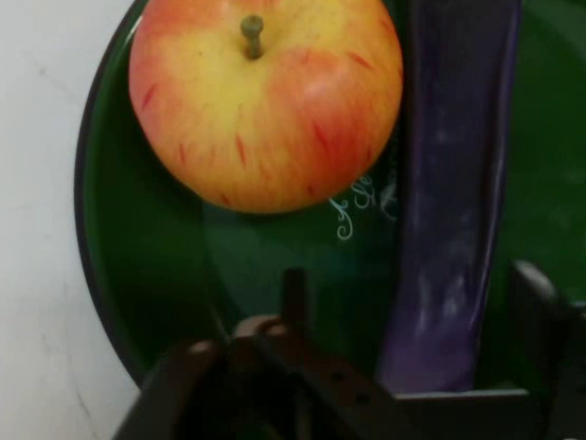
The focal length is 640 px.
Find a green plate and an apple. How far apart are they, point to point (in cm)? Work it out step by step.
Green plate: at (178, 266), depth ≈ 23.2 cm
Apple: at (267, 66), depth ≈ 17.4 cm
Difference in the image plane ≈ 6.9 cm
Depth difference = 23.2 − 17.4 = 5.8 cm
Total distance = √(difference in the image plane² + depth difference²) = √(6.9² + 5.8²) = 9.0 cm
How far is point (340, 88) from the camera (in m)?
0.174
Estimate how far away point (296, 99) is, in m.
0.173
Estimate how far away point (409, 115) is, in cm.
20.5
